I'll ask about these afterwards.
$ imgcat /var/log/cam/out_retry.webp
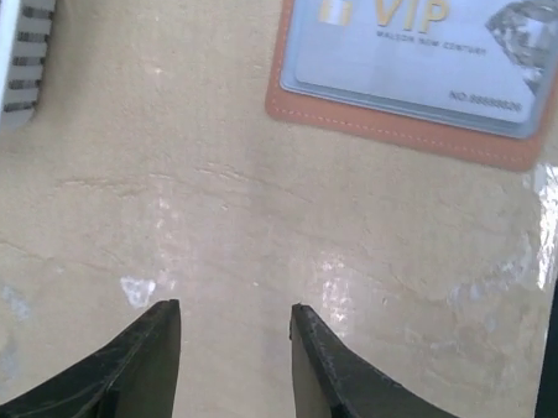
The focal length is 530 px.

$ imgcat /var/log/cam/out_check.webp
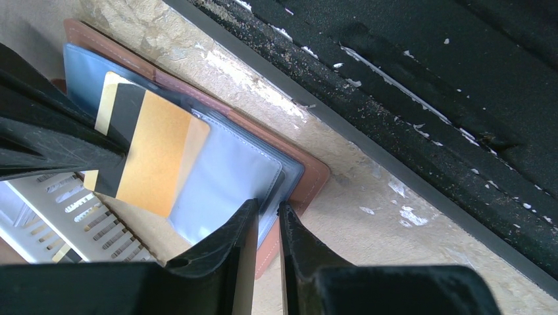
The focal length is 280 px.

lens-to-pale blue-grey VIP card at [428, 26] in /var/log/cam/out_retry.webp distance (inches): 7.5
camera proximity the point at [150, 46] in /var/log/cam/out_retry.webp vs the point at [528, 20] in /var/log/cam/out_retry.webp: point at [528, 20] in /var/log/cam/out_retry.webp
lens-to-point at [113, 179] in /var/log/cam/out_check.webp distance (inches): 6.6
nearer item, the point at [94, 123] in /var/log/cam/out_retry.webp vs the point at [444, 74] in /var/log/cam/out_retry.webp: point at [444, 74] in /var/log/cam/out_retry.webp
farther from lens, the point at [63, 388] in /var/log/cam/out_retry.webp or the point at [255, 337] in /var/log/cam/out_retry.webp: point at [255, 337] in /var/log/cam/out_retry.webp
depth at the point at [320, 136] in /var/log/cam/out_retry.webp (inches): 8.5
